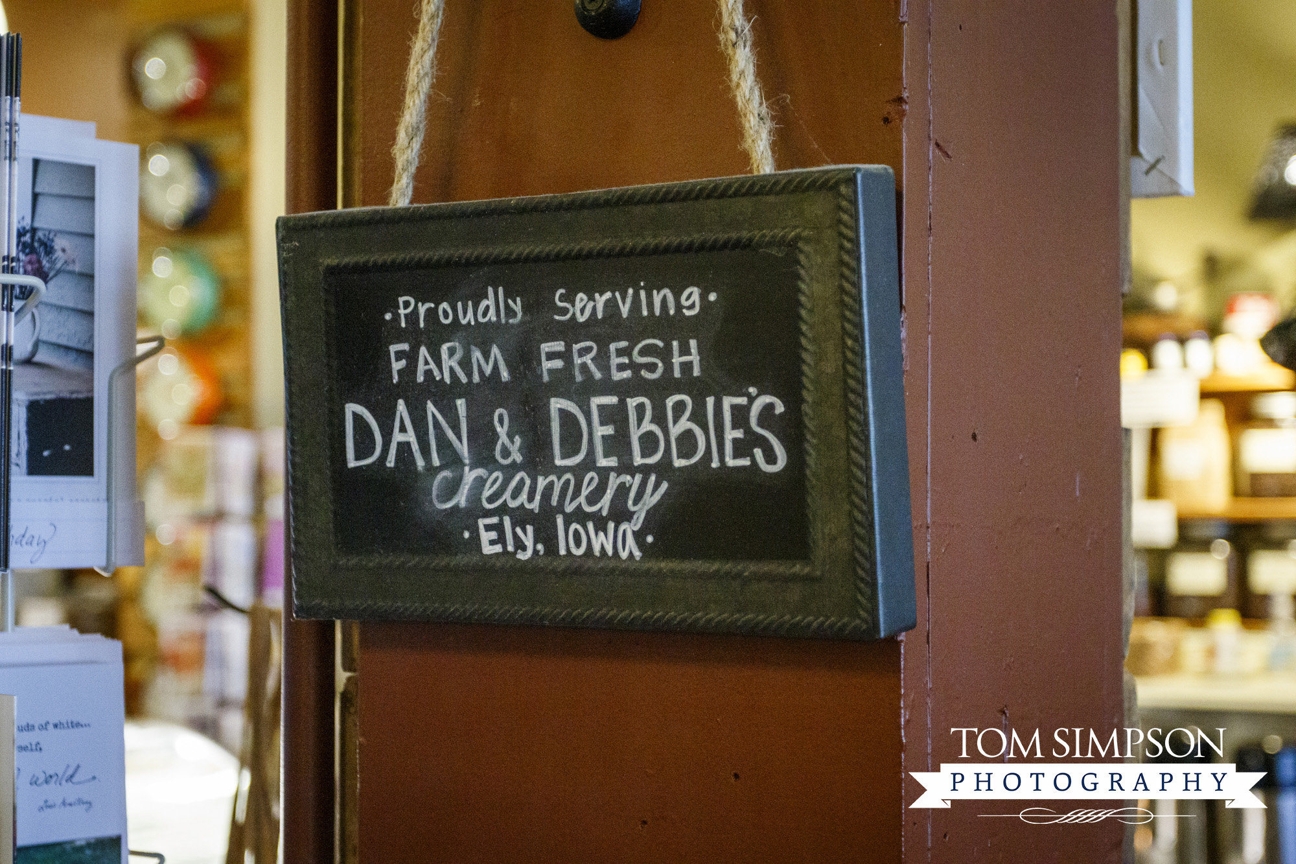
**Along its longest axis, how long is the black chalkboard sign in meters?**
Probably 0.290 m.

